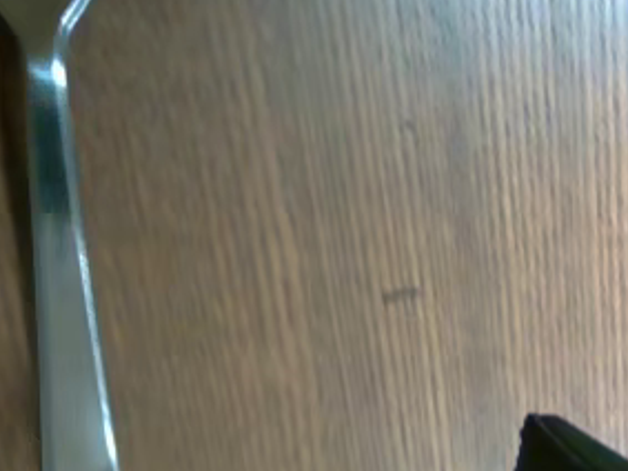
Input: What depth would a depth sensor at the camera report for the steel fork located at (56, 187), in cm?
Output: 15.1 cm.
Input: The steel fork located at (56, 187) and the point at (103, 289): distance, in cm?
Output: 2.7 cm.
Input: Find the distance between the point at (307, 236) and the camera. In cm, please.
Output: 17.5 cm.
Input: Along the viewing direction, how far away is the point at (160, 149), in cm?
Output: 15.9 cm.
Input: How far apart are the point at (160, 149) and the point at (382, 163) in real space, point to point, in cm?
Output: 5.4 cm.
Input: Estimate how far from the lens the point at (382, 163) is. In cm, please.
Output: 17.6 cm.
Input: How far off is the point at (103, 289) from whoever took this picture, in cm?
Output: 16.3 cm.
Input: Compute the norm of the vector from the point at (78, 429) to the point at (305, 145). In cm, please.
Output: 8.7 cm.
